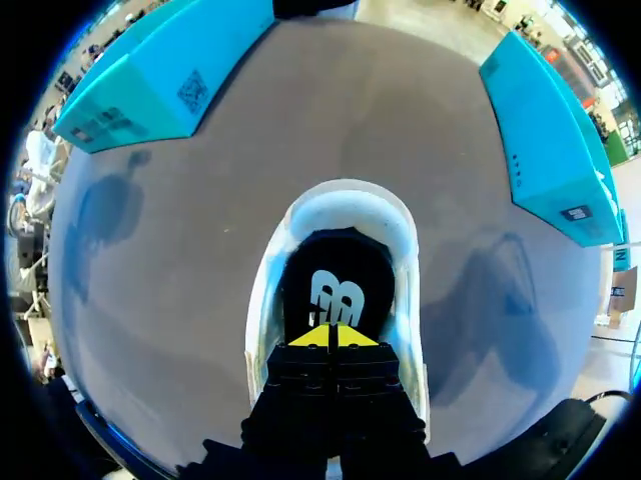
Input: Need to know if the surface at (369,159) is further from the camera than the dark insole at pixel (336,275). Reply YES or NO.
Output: YES
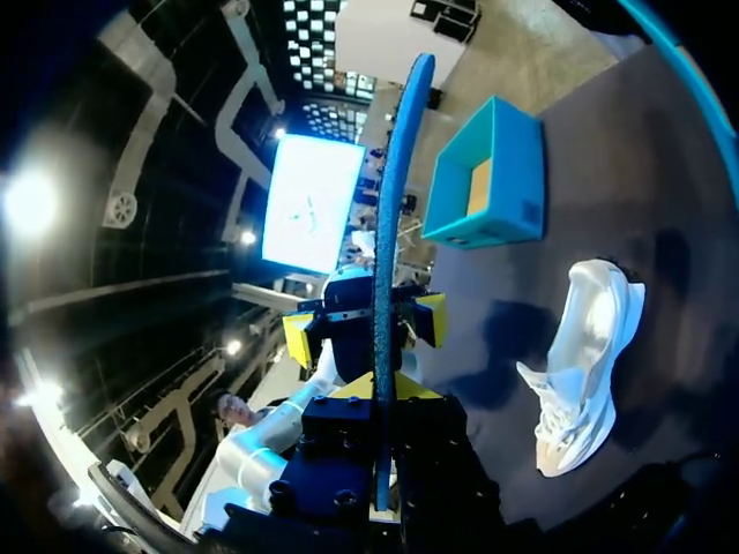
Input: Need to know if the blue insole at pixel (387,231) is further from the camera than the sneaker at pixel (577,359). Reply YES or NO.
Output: NO
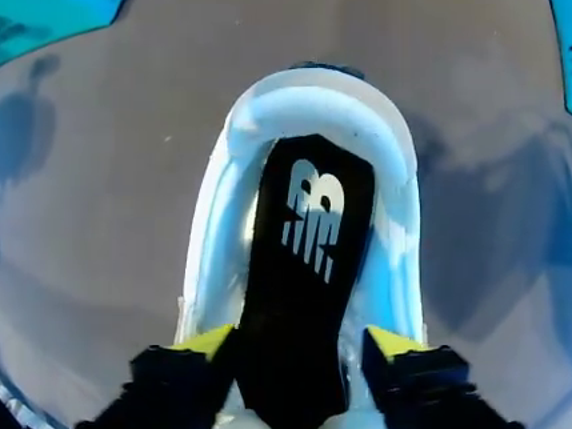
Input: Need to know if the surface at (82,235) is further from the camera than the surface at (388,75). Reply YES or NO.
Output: YES
